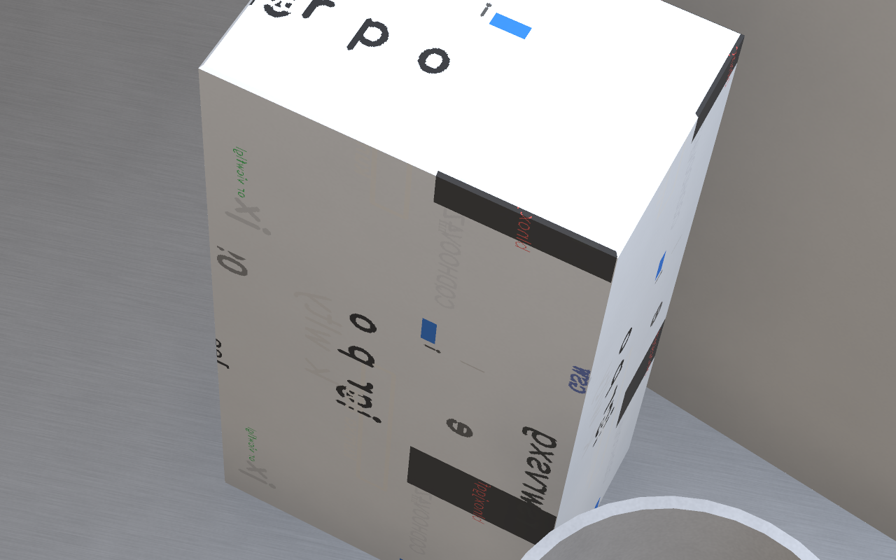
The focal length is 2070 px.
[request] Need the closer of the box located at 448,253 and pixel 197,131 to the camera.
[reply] the box located at 448,253
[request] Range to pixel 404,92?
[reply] 16.2 inches
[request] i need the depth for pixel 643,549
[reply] 17.9 inches
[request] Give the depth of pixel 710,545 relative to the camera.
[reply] 17.8 inches
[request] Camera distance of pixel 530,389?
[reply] 17.6 inches
